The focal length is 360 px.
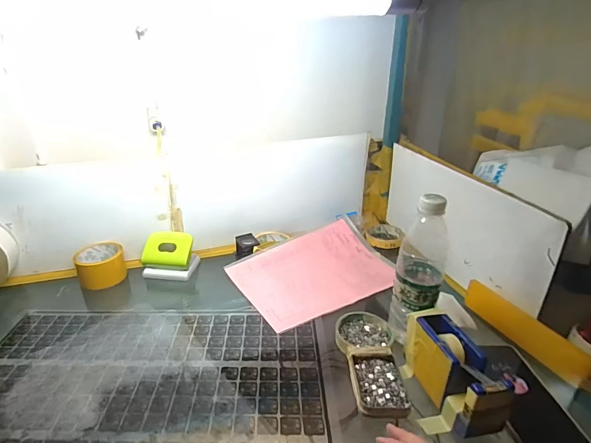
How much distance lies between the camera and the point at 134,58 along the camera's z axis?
33.12 inches

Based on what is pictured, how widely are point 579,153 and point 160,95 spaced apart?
0.832 m

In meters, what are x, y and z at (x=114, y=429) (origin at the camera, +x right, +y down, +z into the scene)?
(-0.218, 0.250, 0.419)

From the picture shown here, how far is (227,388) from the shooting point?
1.576 feet

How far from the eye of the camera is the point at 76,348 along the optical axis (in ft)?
1.768

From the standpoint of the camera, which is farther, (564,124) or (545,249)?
(564,124)

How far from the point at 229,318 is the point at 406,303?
11.10 inches

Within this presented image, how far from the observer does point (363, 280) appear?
28.47 inches

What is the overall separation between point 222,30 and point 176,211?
47.2 centimetres

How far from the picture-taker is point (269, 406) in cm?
45.8

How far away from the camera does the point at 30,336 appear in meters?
0.558

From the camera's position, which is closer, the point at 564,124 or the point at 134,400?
the point at 134,400

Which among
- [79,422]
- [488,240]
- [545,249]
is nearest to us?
[79,422]

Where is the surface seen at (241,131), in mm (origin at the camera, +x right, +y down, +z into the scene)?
(-144, -238, 950)

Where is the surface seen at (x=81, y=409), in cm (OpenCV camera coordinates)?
(-27.3, 24.0, 43.9)

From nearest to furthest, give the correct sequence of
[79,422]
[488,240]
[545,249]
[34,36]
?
[79,422] → [545,249] → [488,240] → [34,36]

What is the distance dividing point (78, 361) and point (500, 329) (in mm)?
651

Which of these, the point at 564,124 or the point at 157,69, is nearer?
the point at 564,124

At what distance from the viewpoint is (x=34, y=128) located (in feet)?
2.258

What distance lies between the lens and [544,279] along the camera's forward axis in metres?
0.554

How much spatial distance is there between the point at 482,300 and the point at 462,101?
0.499m

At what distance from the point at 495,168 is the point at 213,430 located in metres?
0.660

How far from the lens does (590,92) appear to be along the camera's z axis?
61.9 cm
